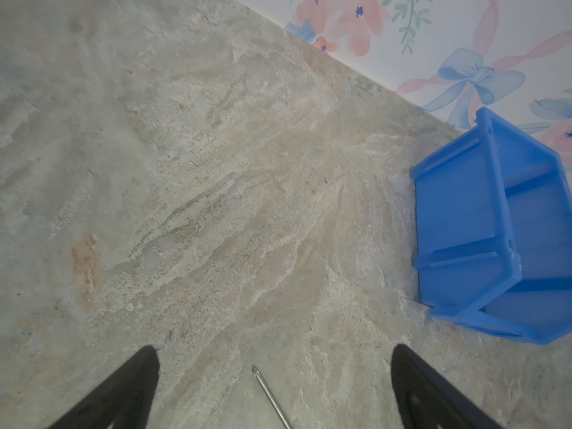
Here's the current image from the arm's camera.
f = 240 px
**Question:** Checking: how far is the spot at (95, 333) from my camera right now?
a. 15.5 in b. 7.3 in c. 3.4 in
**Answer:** b.

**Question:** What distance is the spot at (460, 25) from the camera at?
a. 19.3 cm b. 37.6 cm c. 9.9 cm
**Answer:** b.

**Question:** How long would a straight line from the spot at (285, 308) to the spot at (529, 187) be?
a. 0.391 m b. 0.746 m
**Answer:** a.

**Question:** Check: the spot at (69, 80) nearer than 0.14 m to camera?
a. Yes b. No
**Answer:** b.

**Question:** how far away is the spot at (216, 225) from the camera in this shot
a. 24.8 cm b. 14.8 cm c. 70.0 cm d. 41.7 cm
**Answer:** a.

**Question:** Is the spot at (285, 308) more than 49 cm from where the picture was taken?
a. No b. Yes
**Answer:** a.

